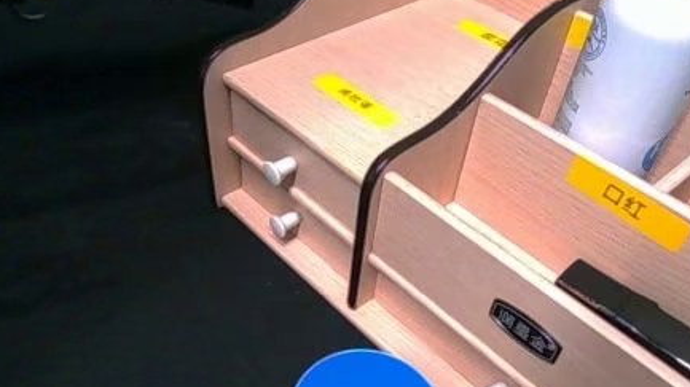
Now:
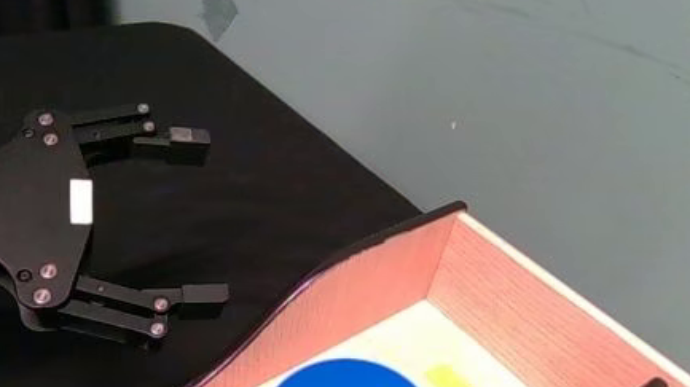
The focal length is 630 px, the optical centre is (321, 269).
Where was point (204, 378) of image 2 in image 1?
[290, 10]
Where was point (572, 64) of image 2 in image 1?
out of view
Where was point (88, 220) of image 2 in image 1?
out of view
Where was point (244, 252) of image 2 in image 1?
hidden
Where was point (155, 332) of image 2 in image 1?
out of view
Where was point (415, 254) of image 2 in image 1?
out of view
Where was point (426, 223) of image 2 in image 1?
out of view
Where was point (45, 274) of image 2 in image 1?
out of view
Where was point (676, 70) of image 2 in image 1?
out of view
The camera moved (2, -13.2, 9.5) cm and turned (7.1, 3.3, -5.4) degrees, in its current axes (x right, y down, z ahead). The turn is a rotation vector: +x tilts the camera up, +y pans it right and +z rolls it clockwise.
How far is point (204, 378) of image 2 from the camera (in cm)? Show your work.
In image 1: (290, 10)
Lens distortion: small
With the camera's turn undone = (290, 10) rotated by (-7.1, -3.3, 5.4) degrees = (276, 93)
Disparity in y = 93 - 378 = -285 px
Pixels from centre = 93 - 269 = -176 px
Depth = (focal length · move down - pixels from centre · move ahead) / disparity = (630 · (-13.2) - (-176) · 9.5) / (-285) = (-8316 - (-1672)) / (-285) = -6644 / (-285) = 23.3 cm
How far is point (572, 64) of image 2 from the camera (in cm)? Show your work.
In image 1: out of view, so can't triangulate
Estimated depth ≈ 38.6 cm
